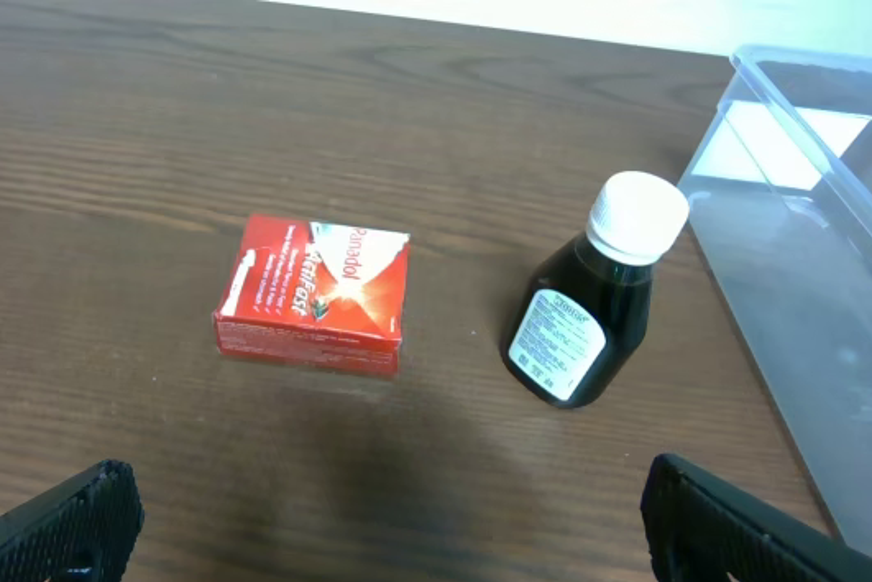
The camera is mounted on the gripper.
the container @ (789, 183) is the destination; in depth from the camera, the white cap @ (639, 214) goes farther
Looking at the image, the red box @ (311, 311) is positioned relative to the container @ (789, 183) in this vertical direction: down.
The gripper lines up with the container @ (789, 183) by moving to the right.
